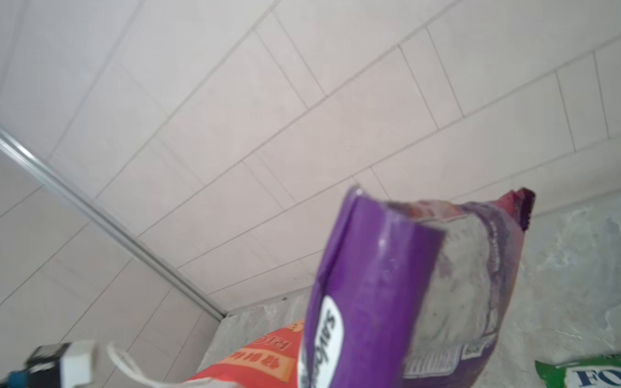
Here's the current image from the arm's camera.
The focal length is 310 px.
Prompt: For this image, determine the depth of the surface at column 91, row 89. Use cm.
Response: 66 cm

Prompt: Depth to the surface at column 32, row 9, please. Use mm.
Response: 601 mm

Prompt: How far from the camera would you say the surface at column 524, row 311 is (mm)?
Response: 397 mm

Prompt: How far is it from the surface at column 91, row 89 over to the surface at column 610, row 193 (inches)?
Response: 37 in

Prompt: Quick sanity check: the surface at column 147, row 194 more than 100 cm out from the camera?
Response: no

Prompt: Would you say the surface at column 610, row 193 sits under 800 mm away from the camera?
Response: yes

